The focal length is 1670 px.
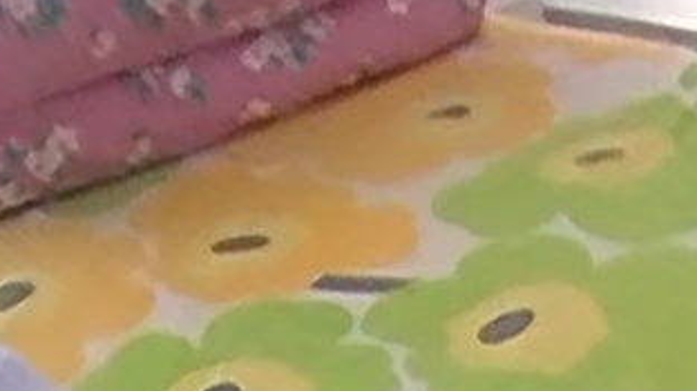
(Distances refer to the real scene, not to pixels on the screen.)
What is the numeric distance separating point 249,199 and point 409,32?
36.7 centimetres

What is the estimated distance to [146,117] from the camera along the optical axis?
4.967 ft

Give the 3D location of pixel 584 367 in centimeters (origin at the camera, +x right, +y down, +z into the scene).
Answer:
(16.7, 12.2, 118.0)

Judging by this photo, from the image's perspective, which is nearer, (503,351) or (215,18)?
(503,351)

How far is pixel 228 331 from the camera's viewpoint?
1.278 metres

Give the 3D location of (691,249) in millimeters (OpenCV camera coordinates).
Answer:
(270, 42, 1305)

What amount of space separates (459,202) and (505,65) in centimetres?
36.0

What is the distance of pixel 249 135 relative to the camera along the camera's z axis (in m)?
1.567

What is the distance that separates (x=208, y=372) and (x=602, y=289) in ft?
1.001

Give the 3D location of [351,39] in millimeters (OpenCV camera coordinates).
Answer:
(4, -158, 1692)

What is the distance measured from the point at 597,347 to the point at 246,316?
27.5cm

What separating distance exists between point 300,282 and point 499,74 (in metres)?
0.455

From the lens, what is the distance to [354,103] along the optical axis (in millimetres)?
1637

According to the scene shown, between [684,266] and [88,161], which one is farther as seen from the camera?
[88,161]

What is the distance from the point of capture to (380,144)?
5.099 feet

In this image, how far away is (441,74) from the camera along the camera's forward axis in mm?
1699

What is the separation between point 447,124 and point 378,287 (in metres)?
0.320

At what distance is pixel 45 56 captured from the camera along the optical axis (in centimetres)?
145.1

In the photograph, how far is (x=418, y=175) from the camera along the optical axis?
1498mm

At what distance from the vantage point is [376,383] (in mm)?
1175
